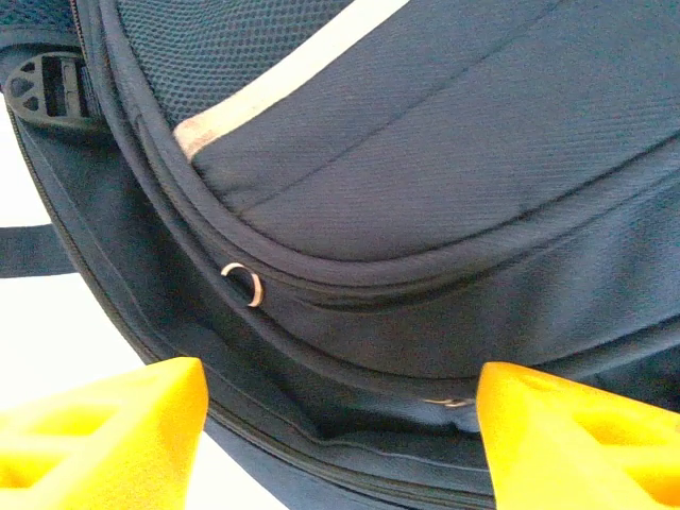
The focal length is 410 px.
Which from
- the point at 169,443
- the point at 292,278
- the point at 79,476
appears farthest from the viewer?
the point at 292,278

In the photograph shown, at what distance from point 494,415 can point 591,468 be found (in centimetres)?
3.0

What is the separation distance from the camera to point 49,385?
0.186 meters

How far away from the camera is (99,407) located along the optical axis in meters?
0.071

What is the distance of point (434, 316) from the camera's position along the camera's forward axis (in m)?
0.109

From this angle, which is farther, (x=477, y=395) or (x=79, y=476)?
(x=477, y=395)

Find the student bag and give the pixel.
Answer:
(425, 159)

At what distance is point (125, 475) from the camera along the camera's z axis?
6.2cm

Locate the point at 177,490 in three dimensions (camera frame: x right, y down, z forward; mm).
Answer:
(-32, 47, 81)

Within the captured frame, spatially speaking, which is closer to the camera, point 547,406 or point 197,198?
point 547,406

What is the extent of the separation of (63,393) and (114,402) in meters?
0.011

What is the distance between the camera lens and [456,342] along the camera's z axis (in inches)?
4.31

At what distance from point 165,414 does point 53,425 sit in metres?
0.017

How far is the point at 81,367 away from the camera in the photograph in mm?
188

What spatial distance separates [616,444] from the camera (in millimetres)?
69

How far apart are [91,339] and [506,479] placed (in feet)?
0.602

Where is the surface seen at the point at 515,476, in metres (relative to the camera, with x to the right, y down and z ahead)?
(0.033, 0.041, 0.076)

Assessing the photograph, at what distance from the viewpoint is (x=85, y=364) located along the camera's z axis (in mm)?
188

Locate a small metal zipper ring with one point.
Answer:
(242, 284)
